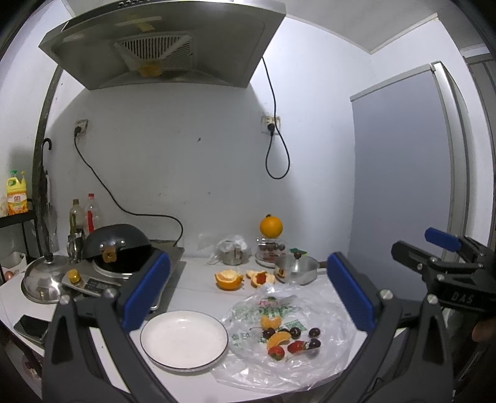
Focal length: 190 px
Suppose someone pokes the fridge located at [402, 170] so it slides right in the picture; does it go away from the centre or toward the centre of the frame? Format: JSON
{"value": "away from the centre"}
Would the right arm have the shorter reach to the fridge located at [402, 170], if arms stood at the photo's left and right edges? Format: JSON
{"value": "yes"}
